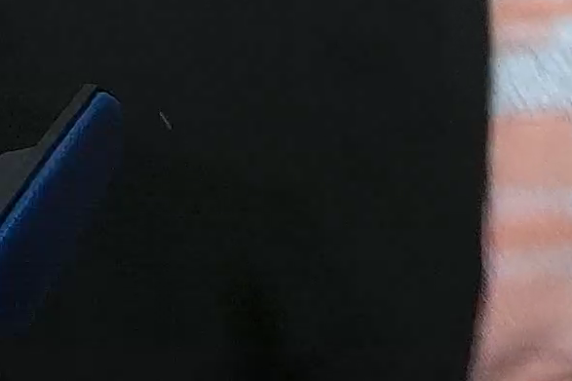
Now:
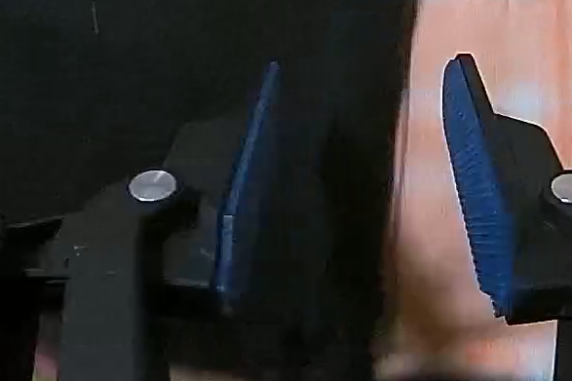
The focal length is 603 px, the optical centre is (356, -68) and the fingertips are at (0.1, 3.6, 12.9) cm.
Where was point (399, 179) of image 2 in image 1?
[483, 274]
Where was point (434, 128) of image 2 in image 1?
[510, 224]
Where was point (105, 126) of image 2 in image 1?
[183, 224]
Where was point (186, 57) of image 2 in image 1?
[263, 166]
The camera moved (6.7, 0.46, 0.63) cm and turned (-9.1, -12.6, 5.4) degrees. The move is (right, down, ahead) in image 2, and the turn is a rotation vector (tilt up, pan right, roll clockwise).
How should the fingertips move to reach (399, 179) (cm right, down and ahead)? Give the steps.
Match in image 1: (483, 274)
Lens distortion: too large to triangulate
Depth ≈ 14.0 cm
Right of the camera ≈ 1.1 cm
Down from the camera ≈ 6.1 cm
From the fingertips = (right, down, depth) - fingertips = (1.1, 6.1, 14.0) - (0.1, 3.6, 12.9) = (1.0, 2.5, 1.1) cm
Is that point where the fingertips would close? no
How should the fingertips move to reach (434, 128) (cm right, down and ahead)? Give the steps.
Match in image 1: (510, 224)
Lens distortion: too large to triangulate
Depth ≈ 14.4 cm
Right of the camera ≈ 1.9 cm
Down from the camera ≈ 4.9 cm
From the fingertips = (right, down, depth) - fingertips = (1.9, 4.9, 14.4) - (0.1, 3.6, 12.9) = (1.8, 1.3, 1.5) cm
Is that point where the fingertips would close? maybe
